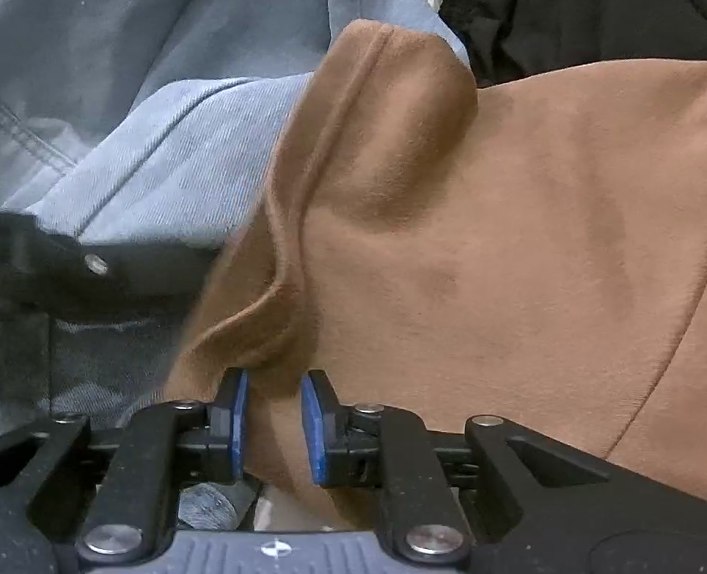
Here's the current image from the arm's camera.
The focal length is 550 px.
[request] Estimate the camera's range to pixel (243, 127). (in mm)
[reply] 171 millimeters
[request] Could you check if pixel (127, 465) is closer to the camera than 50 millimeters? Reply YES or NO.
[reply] NO
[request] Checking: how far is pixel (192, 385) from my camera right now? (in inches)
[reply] 5.7 inches
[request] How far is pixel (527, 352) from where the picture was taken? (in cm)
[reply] 16.1 centimeters
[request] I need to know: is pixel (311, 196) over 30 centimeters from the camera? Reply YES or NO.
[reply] NO
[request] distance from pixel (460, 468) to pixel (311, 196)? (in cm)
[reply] 11.3 centimeters
